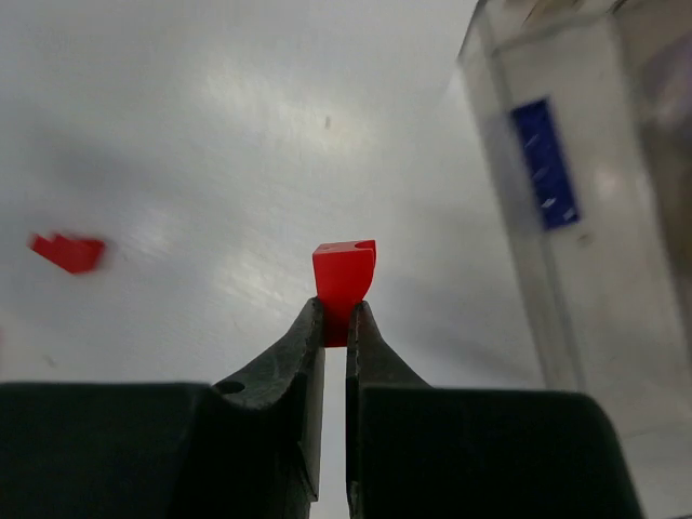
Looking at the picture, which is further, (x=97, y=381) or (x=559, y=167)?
(x=97, y=381)

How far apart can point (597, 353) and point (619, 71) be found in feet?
0.485

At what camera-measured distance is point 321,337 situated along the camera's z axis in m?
0.114

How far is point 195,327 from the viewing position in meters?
0.249

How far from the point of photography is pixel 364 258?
13.3cm

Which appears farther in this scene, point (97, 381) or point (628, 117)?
point (97, 381)

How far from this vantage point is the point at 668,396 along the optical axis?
23.0 centimetres

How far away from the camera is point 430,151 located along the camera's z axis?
8.94 inches

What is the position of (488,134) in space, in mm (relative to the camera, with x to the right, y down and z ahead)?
(70, -65, 223)

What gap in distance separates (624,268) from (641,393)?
70 millimetres

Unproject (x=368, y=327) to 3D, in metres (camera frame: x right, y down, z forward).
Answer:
(0.004, 0.019, 0.114)

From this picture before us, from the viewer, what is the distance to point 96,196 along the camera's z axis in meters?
0.245

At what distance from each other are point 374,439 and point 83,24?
0.293 meters

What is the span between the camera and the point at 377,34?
0.732ft

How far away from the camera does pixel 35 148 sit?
0.806ft

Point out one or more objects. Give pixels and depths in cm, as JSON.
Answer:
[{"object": "tray", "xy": [584, 281], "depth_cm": 22.7}, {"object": "red lego", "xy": [344, 283], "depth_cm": 13.6}]

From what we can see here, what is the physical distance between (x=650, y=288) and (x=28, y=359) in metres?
0.365

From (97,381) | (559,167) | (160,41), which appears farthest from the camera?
(97,381)
